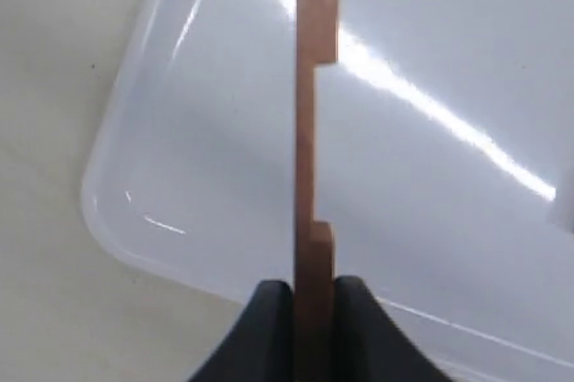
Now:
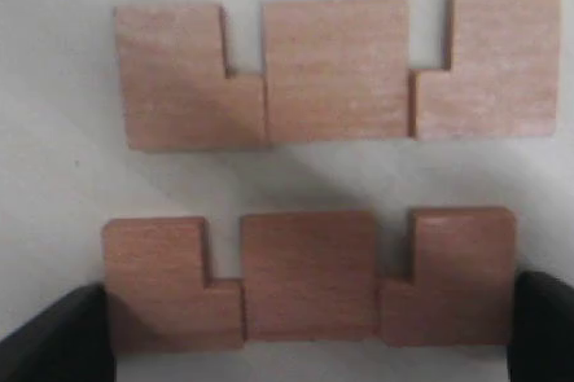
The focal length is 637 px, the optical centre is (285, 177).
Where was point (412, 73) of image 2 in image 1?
out of view
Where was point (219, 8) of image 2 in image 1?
out of view
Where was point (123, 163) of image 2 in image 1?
out of view
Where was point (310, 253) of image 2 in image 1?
out of view
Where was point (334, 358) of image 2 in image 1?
out of view
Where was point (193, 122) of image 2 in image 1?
out of view
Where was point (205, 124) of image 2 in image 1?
out of view
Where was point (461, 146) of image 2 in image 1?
out of view
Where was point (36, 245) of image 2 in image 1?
out of view
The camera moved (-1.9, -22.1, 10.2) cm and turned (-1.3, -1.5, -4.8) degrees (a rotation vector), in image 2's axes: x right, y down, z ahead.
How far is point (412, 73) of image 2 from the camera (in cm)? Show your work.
In image 1: out of view, so can't triangulate
Estimated depth: about 11.2 cm
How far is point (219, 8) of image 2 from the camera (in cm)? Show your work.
In image 1: out of view, so can't triangulate
Estimated depth: about 10.9 cm
